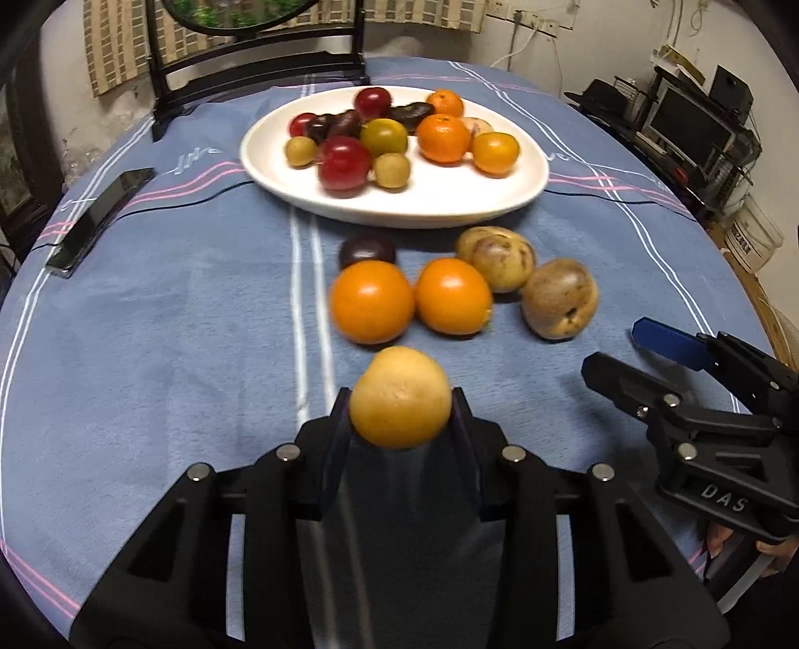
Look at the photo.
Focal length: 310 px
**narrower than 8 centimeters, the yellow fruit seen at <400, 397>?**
Yep.

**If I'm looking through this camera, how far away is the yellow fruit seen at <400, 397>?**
About 3.9 inches from the camera.

